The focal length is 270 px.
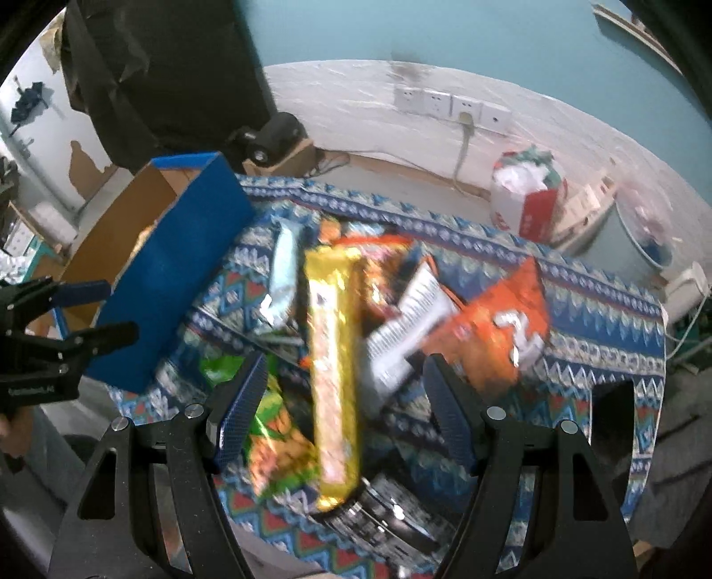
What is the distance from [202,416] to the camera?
0.228 ft

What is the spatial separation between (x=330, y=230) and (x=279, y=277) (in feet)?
0.250

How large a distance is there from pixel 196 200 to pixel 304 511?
13.57 inches

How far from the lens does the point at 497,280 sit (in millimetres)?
269

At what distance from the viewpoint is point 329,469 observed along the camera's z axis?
178mm

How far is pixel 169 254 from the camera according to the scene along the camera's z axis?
26.3cm

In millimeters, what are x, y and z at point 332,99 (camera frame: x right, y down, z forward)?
(-41, -638, 772)

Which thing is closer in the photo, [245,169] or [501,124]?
[501,124]

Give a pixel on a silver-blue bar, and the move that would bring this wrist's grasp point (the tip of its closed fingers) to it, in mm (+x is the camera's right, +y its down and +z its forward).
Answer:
(282,276), offset (-67, -49, 157)

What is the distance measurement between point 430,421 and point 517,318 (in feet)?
0.403

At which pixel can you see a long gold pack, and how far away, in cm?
(334,357), 19.1 cm

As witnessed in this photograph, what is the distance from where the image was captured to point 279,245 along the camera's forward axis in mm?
304

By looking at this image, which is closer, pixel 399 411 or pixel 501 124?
pixel 399 411

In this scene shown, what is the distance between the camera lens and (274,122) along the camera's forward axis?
2.816 feet

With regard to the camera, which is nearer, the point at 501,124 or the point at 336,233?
the point at 336,233

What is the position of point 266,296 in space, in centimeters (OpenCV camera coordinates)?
(-8.8, 0.9, 30.2)

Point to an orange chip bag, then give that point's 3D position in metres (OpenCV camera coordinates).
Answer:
(494, 335), at (0.120, 0.037, 0.195)

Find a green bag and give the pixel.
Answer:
(261, 417)

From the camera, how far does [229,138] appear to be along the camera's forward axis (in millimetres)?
811

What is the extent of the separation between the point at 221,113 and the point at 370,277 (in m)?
0.888

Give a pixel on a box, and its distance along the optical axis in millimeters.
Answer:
(295, 162), 927 millimeters

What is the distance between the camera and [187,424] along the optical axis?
0.212 ft

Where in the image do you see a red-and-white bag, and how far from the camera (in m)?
[528, 195], 0.480 m
